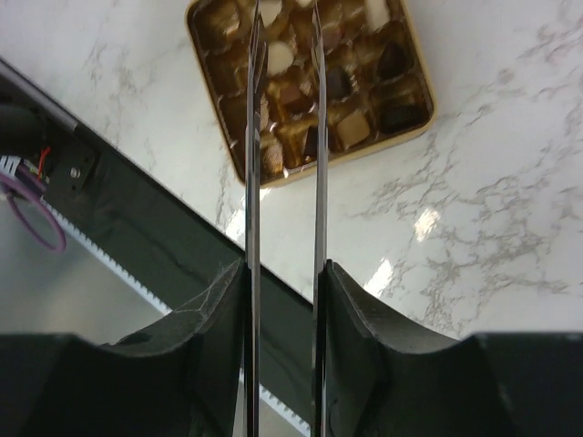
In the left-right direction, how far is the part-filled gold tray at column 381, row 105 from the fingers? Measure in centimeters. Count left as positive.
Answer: -8.6
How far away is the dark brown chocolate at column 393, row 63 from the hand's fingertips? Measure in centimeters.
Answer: 23.8
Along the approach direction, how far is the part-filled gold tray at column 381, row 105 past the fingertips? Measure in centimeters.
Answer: 20.5
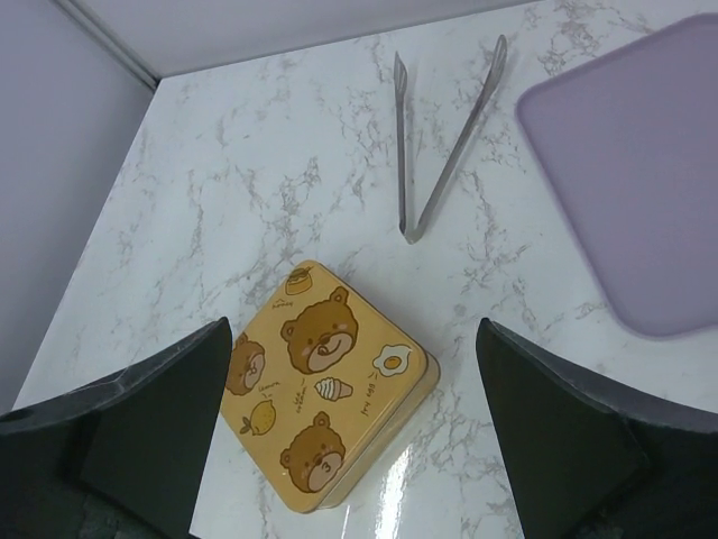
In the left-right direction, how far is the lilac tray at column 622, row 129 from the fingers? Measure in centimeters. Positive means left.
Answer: -27.4
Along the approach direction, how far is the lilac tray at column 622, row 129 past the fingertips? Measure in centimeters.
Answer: 31.3
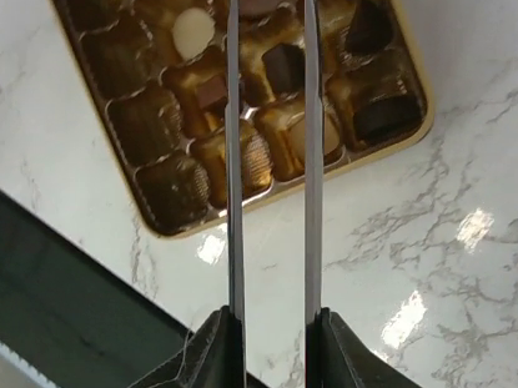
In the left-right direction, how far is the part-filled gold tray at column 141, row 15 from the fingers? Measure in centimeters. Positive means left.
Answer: 8.2
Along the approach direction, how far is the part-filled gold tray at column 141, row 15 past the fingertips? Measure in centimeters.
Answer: 22.0
